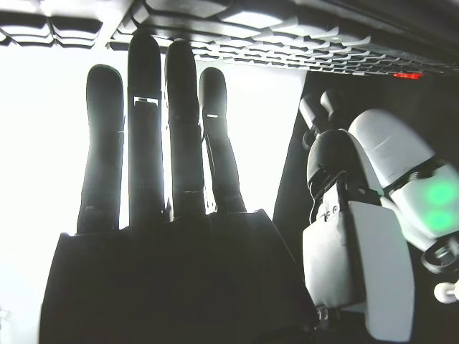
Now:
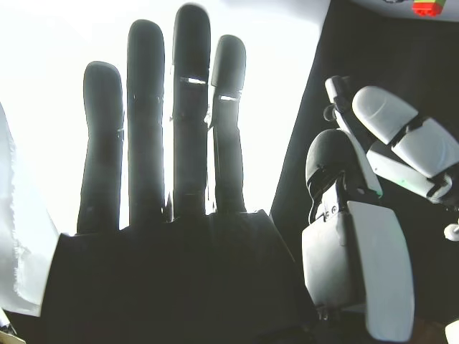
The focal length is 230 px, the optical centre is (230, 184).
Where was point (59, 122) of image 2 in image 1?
[32, 202]
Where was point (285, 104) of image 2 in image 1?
[269, 158]
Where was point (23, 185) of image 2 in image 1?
[3, 259]
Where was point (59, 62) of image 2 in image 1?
[28, 150]
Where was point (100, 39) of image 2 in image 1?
[66, 124]
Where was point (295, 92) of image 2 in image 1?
[280, 145]
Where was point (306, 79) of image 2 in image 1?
[291, 131]
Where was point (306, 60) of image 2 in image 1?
[289, 113]
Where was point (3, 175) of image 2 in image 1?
out of view
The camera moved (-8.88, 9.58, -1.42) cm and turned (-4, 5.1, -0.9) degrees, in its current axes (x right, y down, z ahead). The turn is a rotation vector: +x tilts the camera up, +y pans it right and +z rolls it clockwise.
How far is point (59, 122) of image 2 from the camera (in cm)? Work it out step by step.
Match in image 1: (32, 202)
Lens distortion: too large to triangulate
Estimated depth ~ 34.3 cm
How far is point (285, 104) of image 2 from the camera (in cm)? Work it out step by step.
Match in image 1: (269, 158)
Lens distortion: small
With the camera's turn undone = (269, 158) rotated by (4, -5.1, 0.9) degrees = (249, 142)
Parallax in y = 142 - 104 = 38 px
Pixels from centre = 142 - 184 = -42 px
Depth = (focal length * move down - pixels from centre * move ahead) / parallax = (230 * 9.58 - (-42) * (-1.42)) / 38 = (2203.4 - 59.64) / 38 = 2143.76 / 38 = 56.4 cm
